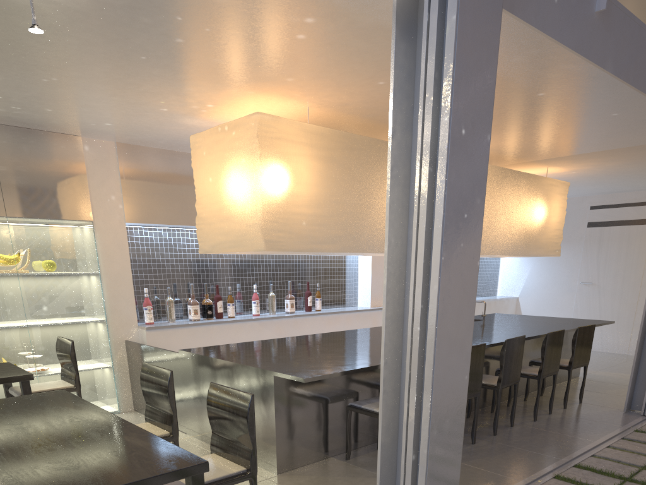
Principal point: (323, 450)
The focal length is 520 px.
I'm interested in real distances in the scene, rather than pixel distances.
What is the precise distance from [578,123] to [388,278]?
1500 mm

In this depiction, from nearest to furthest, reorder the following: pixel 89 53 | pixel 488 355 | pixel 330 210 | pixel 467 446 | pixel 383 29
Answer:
1. pixel 383 29
2. pixel 89 53
3. pixel 330 210
4. pixel 467 446
5. pixel 488 355

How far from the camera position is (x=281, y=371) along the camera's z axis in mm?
1730

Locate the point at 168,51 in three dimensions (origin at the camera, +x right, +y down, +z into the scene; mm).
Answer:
(-401, -1039, 1350)

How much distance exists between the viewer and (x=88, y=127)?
2.09m

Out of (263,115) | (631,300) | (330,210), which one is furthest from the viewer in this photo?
(631,300)

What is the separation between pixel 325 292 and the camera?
353 cm

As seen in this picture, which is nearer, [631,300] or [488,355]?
[488,355]

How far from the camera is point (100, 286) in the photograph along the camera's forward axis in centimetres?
242

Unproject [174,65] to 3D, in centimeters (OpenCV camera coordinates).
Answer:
(-41, -107, 145)

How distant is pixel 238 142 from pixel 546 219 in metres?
2.05

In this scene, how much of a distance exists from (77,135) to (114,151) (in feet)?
0.54

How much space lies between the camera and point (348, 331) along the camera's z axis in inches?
109

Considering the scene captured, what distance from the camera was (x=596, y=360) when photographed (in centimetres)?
402

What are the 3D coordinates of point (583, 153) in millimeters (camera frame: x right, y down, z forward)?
(1314, -1498, 2614)

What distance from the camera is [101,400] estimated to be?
256 centimetres

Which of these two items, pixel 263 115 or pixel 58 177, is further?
pixel 58 177

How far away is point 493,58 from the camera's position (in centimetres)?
104

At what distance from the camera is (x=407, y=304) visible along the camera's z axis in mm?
1263

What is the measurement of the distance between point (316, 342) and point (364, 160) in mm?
747

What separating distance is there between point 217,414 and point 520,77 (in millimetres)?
1349

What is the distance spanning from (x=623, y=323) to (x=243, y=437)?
410cm

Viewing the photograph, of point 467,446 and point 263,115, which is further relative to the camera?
point 467,446
